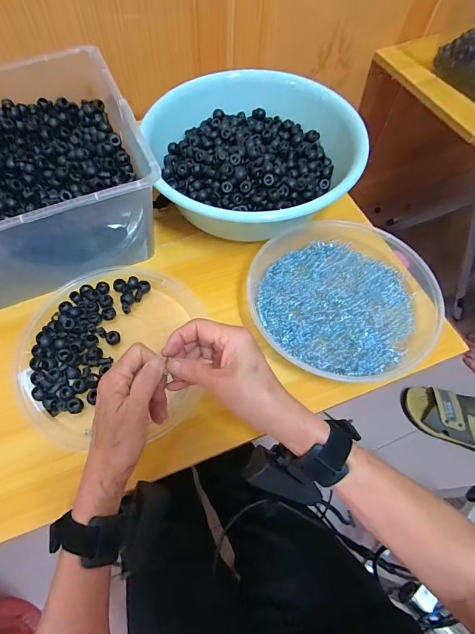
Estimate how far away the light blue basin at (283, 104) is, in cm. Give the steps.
Endpoints: (145, 140), (369, 140)
True size ≈ 32.4 cm
Apparent size = 369 − 145 = 224 px
Focal length ≈ 350 px
Distance from the camera = focal length × true size / apparent size = 350 × 32.4 / 224 = 50.6 cm
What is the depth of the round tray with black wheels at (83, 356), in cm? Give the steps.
Endpoints: (15, 391), (197, 392)
True size ≈ 22.6 cm
Apparent size = √((197 − 15)² + (392 − 391)²) = 182 px
Distance from the camera = focal length × true size / apparent size = 350 × 22.6 / 182 = 43.5 cm
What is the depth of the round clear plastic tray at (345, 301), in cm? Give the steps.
Endpoints: (247, 301), (444, 301)
True size ≈ 25.3 cm
Apparent size = 444 − 247 = 197 px
Distance from the camera = focal length × true size / apparent size = 350 × 25.3 / 197 = 44.9 cm
